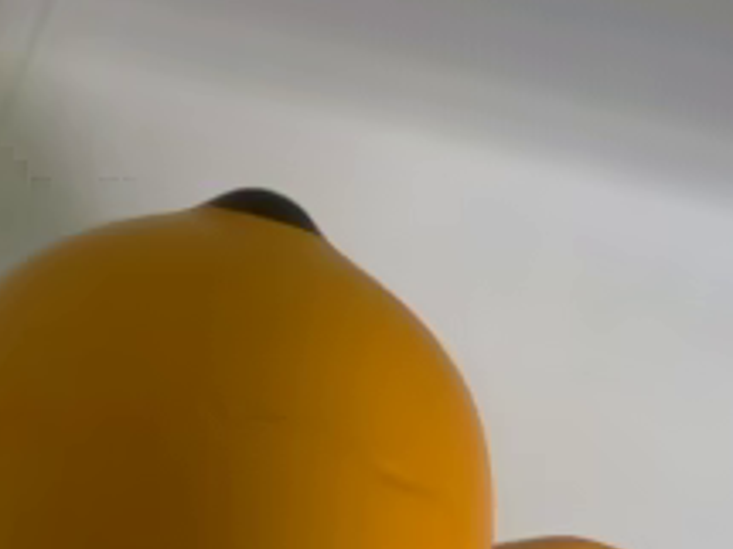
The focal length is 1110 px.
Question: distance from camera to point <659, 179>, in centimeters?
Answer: 26 centimeters

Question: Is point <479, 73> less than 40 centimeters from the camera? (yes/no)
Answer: yes

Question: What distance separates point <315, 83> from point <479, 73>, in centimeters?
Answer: 4 centimeters

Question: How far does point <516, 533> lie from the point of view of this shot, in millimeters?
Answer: 226 millimeters

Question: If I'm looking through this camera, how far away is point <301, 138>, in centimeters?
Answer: 26 centimeters

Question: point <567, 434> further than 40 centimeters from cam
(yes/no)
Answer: no

